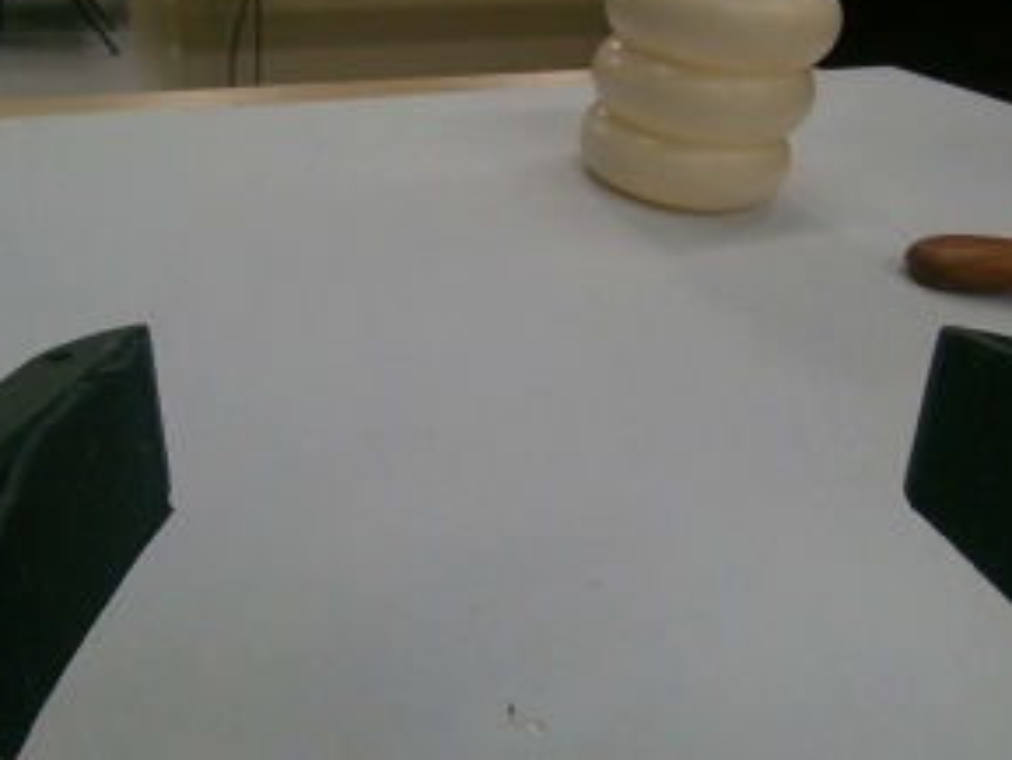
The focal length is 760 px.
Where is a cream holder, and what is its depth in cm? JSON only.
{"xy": [726, 26], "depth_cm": 31.1}
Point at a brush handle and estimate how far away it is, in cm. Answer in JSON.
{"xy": [957, 260], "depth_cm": 30.6}
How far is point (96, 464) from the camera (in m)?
0.074
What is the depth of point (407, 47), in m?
1.585
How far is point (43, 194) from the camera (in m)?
0.305
